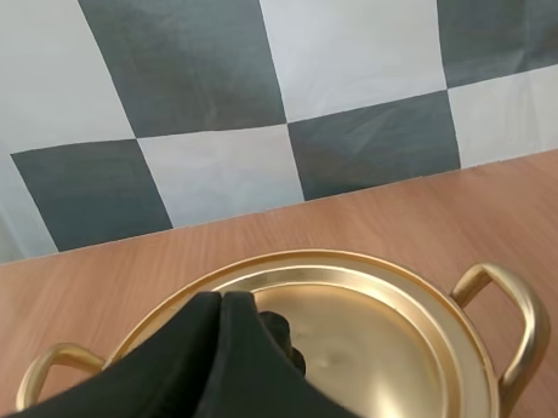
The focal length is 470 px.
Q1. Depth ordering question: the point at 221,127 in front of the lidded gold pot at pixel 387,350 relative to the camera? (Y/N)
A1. N

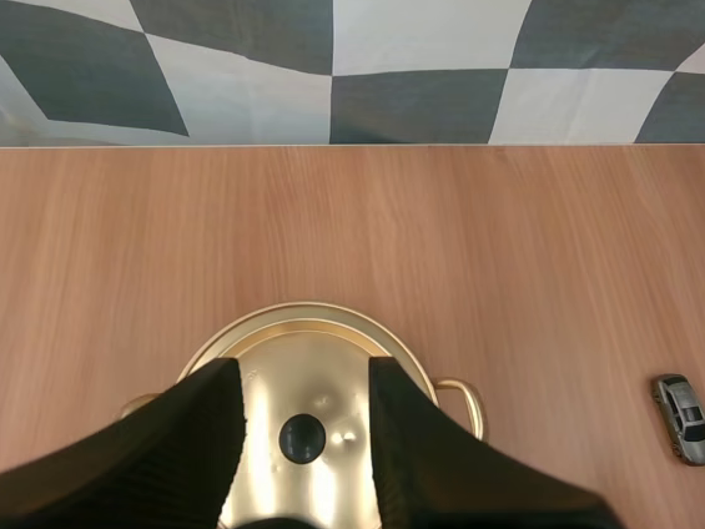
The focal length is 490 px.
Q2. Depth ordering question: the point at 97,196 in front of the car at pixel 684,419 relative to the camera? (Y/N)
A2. N

